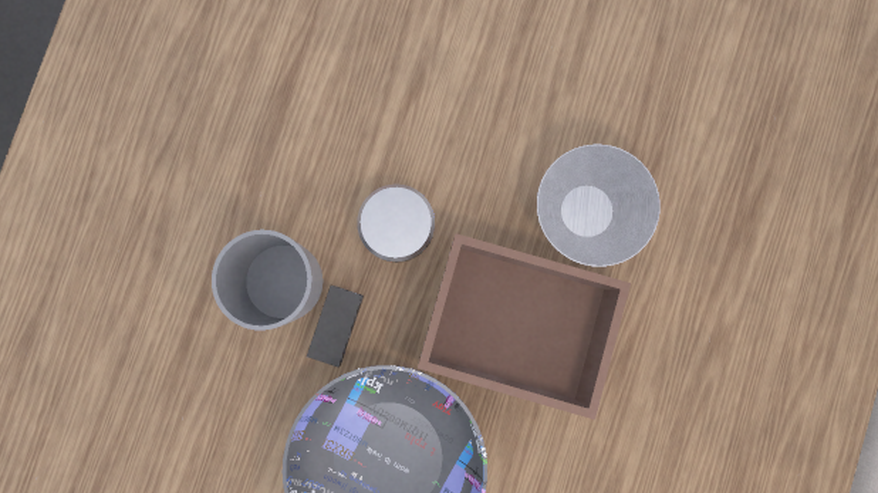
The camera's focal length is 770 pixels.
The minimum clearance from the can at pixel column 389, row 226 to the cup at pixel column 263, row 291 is 5.4 centimeters.
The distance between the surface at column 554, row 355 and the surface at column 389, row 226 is 23.1 centimeters.
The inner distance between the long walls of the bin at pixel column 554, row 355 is 12.4 centimeters.
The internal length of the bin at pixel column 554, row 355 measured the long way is 16.7 centimeters.
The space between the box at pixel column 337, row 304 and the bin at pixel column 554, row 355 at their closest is 7.9 centimeters.
